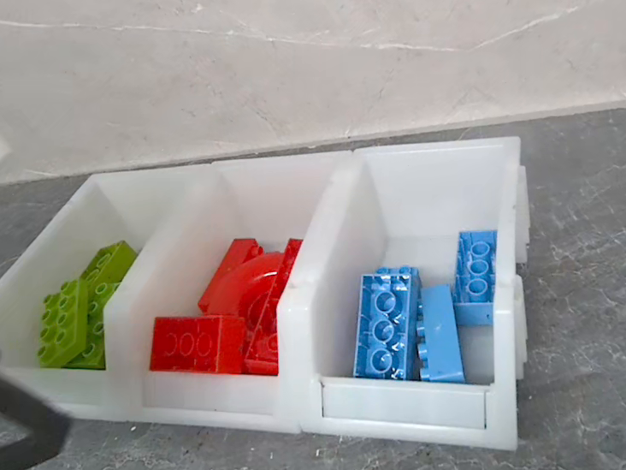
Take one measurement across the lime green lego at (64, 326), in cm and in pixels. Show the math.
True span ~ 6.2 cm
Opposite edges: (60, 365), (69, 281)
Span in pixels = sqrt((69 - 60)**2 + (365 - 281)**2) = 84 px
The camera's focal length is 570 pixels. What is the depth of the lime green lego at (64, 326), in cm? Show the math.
Depth = focal length * true span / span in pixels = 570 * 6.2 / 84 = 42.1 cm
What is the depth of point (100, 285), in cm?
43.9
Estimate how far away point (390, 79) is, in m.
0.576
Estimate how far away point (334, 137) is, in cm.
63.0
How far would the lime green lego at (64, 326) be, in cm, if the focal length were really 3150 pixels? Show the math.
Depth = focal length * true span / span in pixels = 3150 * 6.2 / 84 = 232.5 cm
